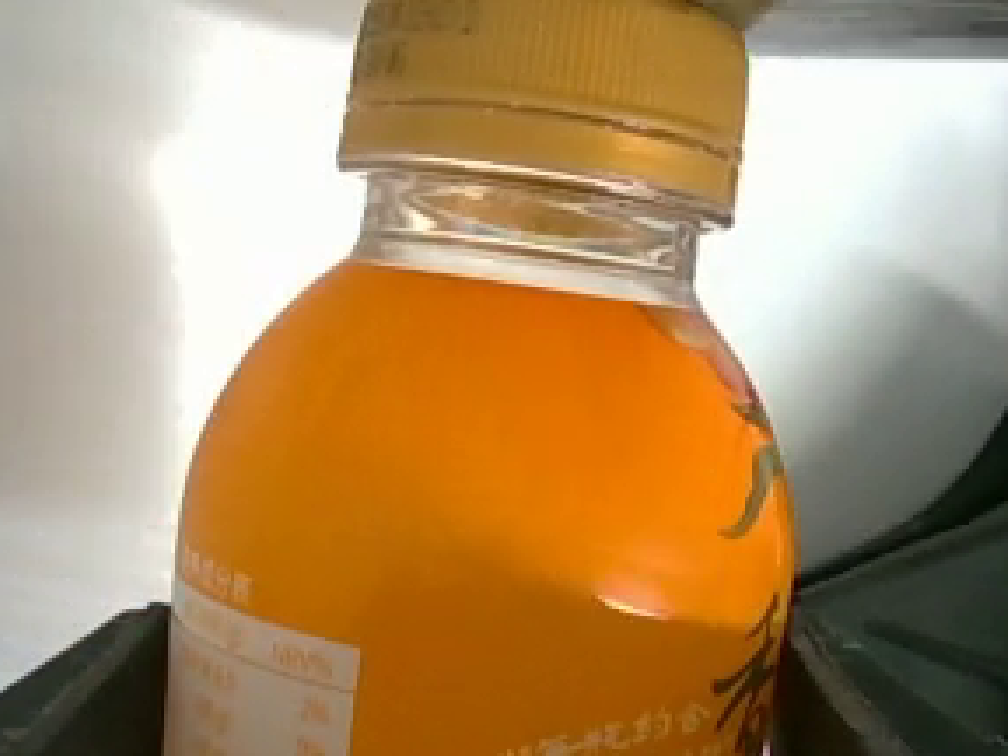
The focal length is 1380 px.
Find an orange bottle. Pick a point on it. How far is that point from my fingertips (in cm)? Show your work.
Where the fingertips would meet: pixel (472, 641), depth: about 14.9 cm
Orange bottle: pixel (470, 680), depth: about 10.7 cm
Forward = object depth - fingertip depth = 10.7 - 14.9 = -4.2 cm
Right of the fingertips: about 0.2 cm
Down from the fingertips: about -0.2 cm
Distance = sqrt(forward^2 + right^2 + down^2) = sqrt((-4.2)^2 + 0.2^2 + (-0.2)^2) = 4.2 cm
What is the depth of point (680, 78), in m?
0.12
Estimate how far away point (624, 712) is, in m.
0.11
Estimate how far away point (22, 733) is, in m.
0.10
